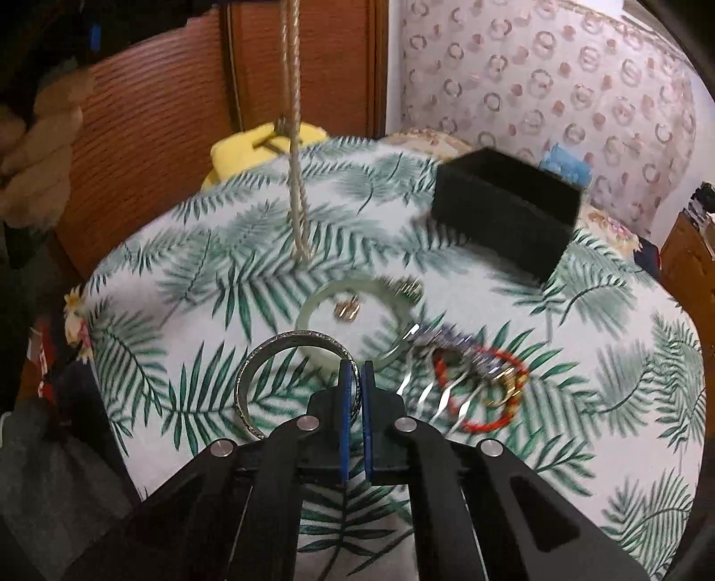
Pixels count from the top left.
* **estimated depth of the spot at [506, 313]:** 17.7 cm.
* **the spot at [389, 375] camera depth:** 15.2 cm.
* **the spot at [196, 145] depth value:** 66.3 cm.
* **direct distance the hair comb near [425, 393]–the spot at [263, 388]:** 9.2 cm.
